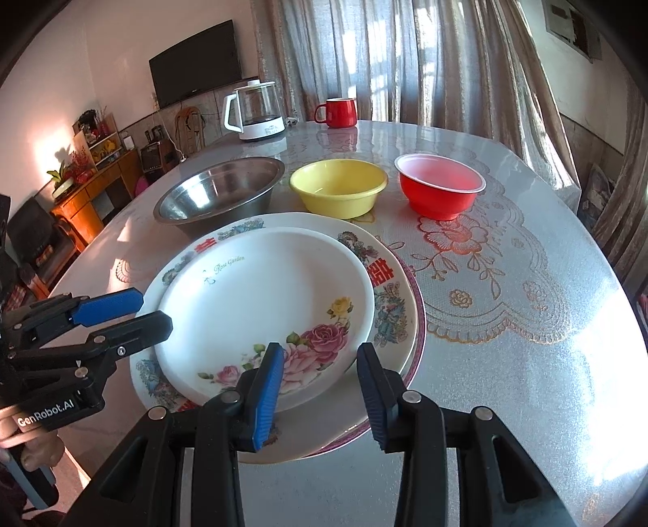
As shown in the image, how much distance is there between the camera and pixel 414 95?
4.081ft

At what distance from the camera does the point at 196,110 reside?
1.64m

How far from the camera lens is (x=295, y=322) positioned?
0.17m

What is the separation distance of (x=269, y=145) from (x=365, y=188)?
1.244ft

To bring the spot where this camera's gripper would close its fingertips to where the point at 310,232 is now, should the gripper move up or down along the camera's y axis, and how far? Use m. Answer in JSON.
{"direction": "up", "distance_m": 0.078}

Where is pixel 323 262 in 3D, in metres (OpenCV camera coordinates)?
(0.004, -0.015, 0.188)

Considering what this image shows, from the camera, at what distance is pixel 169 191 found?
28.6cm

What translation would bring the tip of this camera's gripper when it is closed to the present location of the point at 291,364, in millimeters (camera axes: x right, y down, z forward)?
(-18, 13, 16)

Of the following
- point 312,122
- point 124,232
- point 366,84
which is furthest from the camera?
point 366,84

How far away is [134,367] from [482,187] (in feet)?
1.15

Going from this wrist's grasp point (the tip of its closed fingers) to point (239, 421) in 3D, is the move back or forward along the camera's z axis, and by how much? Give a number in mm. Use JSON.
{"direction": "back", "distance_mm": 61}

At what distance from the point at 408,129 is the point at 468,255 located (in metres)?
0.55

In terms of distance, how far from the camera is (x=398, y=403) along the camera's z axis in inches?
2.90

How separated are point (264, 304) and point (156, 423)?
128 millimetres

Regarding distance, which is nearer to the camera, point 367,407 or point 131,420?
point 367,407

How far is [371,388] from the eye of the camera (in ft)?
0.28

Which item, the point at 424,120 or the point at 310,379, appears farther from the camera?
the point at 424,120

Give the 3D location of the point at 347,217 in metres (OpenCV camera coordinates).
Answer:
(0.032, -0.072, 0.267)

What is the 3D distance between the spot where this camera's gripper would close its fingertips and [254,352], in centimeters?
5.0

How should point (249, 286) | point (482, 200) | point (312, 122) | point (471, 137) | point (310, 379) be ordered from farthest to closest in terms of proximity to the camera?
point (312, 122) > point (471, 137) > point (482, 200) > point (249, 286) > point (310, 379)

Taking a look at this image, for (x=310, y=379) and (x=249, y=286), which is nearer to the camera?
(x=310, y=379)

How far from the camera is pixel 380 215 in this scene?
279mm

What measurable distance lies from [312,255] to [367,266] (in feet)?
0.15

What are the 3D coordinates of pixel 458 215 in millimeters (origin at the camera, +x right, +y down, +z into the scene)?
(177, -86, 271)

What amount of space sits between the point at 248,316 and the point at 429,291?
0.15 meters

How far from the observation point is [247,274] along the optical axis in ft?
0.65

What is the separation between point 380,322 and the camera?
0.14 metres
